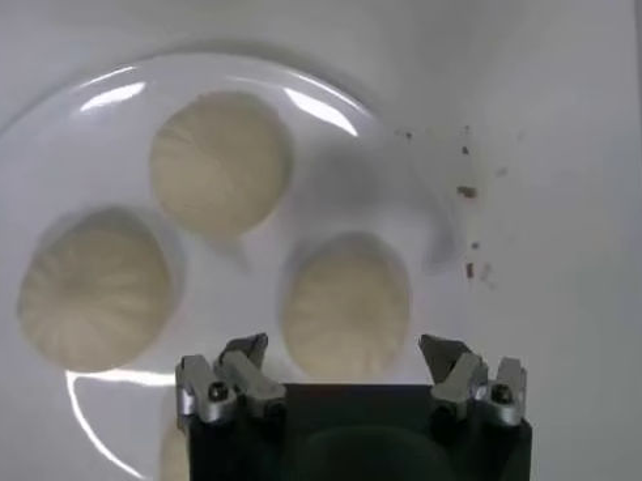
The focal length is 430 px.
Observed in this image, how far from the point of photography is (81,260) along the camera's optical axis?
0.25 metres

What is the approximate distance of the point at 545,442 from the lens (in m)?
0.29

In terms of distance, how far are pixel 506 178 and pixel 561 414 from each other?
170 mm

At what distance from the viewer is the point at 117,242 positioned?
0.26 m

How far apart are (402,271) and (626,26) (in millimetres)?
254

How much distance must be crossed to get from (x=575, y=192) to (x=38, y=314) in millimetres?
362

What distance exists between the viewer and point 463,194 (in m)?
0.29

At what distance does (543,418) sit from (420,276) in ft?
0.44

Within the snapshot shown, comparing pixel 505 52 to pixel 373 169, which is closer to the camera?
pixel 373 169

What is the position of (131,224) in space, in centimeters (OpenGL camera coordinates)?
(-11.4, 1.0, -25.7)

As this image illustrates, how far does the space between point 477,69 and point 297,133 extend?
141mm

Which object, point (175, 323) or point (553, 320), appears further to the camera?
point (553, 320)

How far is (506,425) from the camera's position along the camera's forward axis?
14.2 cm

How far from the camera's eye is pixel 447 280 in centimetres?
28.3

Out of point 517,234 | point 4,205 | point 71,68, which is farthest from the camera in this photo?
point 517,234

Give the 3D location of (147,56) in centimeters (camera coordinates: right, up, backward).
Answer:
(-10.9, 11.5, -26.8)

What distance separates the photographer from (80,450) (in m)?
0.25

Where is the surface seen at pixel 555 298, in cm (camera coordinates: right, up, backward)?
(16.5, -4.1, -29.9)

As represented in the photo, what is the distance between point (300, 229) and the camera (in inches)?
10.77

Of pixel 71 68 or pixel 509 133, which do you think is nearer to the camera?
pixel 71 68

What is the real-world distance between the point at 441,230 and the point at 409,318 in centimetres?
6.1

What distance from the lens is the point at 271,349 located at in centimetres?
26.9

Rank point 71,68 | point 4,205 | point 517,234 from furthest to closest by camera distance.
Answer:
point 517,234
point 71,68
point 4,205
